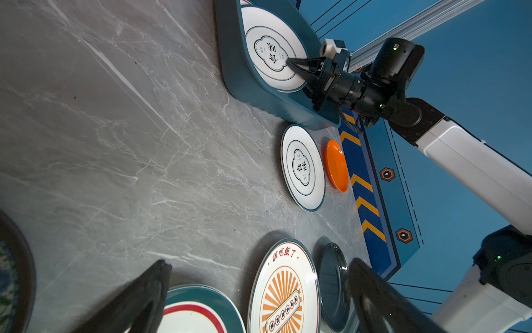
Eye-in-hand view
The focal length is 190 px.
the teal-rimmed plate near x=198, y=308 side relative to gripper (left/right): Left.
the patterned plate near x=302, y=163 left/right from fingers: Right by 4.1 inches.
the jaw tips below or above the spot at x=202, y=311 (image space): Above.
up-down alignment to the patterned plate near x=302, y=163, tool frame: Down by 4.1 inches.
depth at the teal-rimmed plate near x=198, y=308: 7.5 inches.
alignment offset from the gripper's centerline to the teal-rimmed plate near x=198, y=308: Left by 2.4 inches / down by 4.7 inches.
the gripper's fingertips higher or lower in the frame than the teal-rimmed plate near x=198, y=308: Higher.
